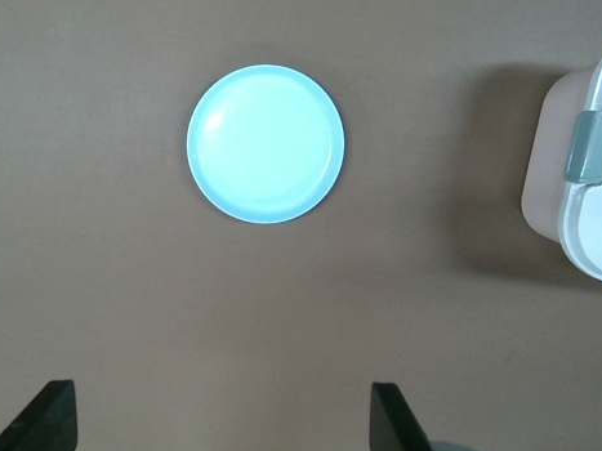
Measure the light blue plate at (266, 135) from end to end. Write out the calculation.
Physical span: about 18.7 cm
Endpoints: (210, 199), (322, 87)
Apparent span = sqrt((322 - 210)^2 + (199 - 87)^2) = 158 px
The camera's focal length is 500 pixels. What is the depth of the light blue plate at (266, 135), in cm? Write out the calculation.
Depth = focal length * physical span / apparent span = 500 * 18.7 / 158 = 59.2 cm
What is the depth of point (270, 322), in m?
0.643
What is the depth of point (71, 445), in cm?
14.9
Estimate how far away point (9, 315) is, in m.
0.653
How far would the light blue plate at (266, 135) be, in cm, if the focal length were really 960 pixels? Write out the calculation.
Depth = focal length * physical span / apparent span = 960 * 18.7 / 158 = 113.6 cm
